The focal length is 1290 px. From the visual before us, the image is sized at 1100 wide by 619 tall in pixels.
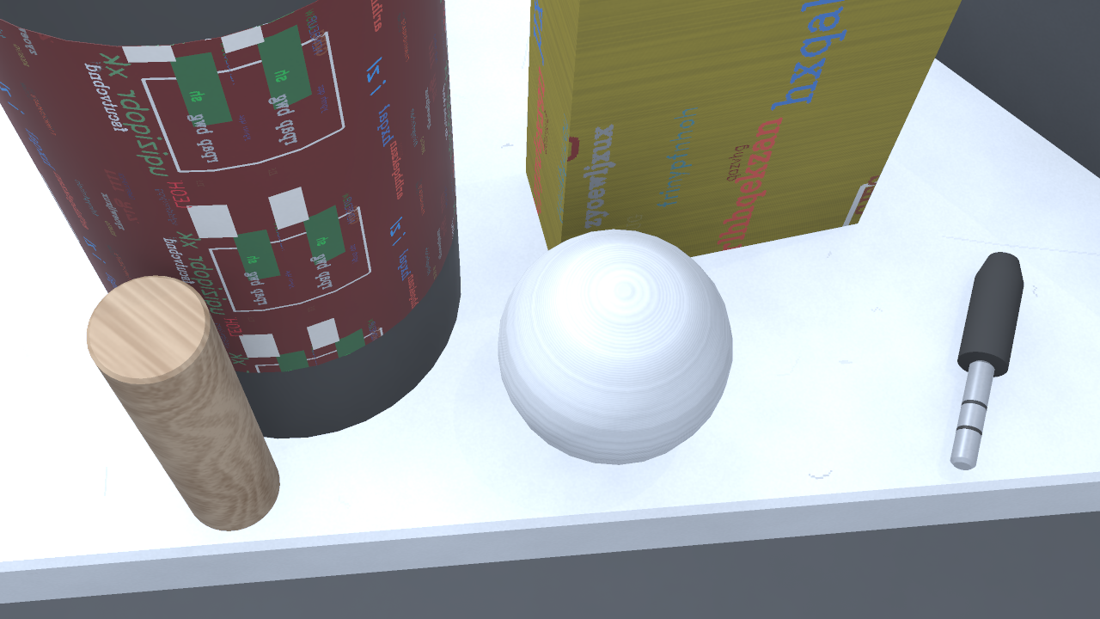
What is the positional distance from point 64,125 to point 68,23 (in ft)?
0.102

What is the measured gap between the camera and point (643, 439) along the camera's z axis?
294mm

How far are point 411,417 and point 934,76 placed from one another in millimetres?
191

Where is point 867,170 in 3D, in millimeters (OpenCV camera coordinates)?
(83, -36, 338)

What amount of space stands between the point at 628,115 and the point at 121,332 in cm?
11.9

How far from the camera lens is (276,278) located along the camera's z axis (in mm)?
257

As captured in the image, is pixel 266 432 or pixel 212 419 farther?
pixel 266 432

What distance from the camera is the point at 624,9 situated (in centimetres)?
25.6

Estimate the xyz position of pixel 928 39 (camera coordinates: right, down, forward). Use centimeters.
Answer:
(8.6, -6.1, 29.2)

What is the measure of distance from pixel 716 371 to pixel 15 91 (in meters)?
0.160

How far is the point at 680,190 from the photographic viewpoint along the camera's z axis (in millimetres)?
324

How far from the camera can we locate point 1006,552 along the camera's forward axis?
1203 millimetres

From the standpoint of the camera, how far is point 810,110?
30.6cm

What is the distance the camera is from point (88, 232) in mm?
256

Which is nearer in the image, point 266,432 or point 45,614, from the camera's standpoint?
point 266,432

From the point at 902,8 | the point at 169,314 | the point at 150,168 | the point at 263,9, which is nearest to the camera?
the point at 263,9

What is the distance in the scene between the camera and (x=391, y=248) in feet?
0.892

